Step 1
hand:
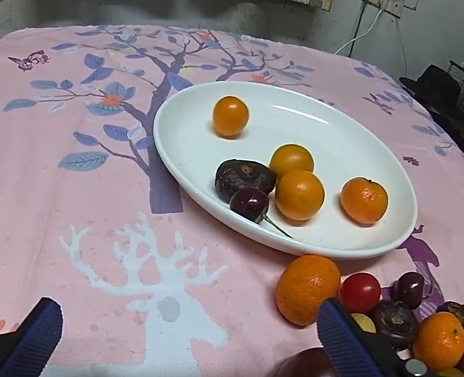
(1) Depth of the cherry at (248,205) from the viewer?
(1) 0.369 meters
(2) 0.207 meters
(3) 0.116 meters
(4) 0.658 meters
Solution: 2
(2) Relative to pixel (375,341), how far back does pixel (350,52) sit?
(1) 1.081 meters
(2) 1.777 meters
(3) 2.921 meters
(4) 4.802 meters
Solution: 1
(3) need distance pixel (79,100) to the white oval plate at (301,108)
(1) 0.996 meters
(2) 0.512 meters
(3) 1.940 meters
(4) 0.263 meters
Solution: 4
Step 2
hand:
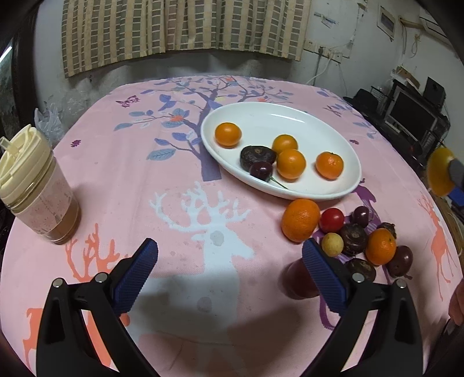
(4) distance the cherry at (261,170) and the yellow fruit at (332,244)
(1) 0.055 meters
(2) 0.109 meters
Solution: 2
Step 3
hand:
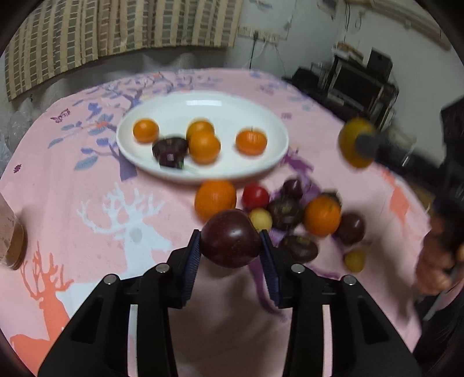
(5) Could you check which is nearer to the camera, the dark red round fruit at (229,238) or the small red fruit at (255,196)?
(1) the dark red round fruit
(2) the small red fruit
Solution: 1
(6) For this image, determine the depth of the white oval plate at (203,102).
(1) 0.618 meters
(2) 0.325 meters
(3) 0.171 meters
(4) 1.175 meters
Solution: 2
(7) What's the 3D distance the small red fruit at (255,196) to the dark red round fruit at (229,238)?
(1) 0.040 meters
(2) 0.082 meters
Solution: 2
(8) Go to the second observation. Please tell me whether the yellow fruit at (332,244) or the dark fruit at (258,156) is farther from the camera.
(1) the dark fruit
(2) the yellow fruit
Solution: 1
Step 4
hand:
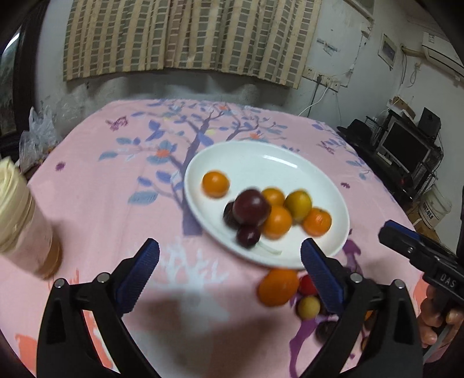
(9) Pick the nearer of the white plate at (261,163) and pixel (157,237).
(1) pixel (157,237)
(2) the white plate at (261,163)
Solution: 1
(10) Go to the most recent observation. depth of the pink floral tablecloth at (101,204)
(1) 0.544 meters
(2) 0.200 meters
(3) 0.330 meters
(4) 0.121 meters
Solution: 2
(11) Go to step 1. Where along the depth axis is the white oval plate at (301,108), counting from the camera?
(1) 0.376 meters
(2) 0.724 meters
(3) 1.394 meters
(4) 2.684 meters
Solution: 1
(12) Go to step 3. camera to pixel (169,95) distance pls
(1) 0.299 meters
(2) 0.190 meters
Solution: 1
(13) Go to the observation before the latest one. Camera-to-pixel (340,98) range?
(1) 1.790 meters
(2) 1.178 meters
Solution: 2
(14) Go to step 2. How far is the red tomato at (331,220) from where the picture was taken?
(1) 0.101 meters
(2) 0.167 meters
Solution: 2
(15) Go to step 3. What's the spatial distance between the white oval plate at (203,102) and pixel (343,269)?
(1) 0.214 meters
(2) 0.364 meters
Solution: 2
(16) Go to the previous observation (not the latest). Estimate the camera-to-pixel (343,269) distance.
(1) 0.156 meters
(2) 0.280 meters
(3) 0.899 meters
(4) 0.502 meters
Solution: 1
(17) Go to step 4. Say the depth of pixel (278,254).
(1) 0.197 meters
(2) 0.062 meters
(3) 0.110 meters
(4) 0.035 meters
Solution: 1
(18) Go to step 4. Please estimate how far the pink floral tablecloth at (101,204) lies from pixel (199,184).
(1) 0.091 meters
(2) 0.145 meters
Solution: 2
